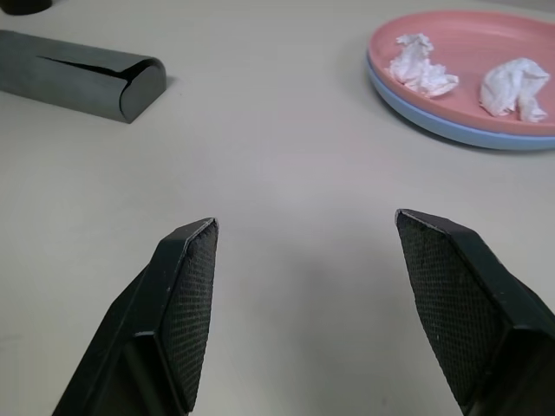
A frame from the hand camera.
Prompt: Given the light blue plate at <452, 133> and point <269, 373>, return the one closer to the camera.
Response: Point <269, 373> is the nearer one.

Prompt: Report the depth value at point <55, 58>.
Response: The camera is 27.8 cm from point <55, 58>.

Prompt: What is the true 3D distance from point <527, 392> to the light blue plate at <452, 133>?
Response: Straight line: 21.8 cm.

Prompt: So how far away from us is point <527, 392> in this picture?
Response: Somewhere near 5.7 cm.

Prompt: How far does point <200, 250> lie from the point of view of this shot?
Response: That's 8.1 cm.

